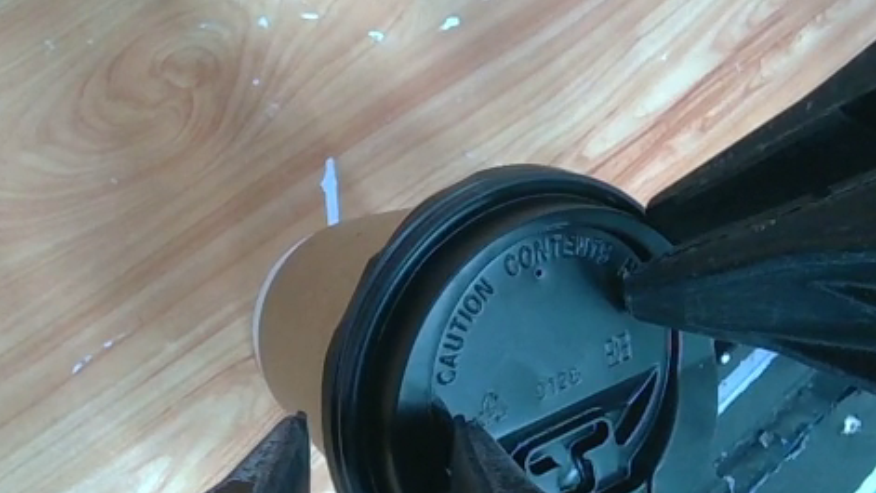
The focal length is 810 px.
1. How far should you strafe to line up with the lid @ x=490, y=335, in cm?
Right 2.1 cm
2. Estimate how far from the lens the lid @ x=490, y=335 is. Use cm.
Approx. 15.0 cm
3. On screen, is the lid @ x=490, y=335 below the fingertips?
No
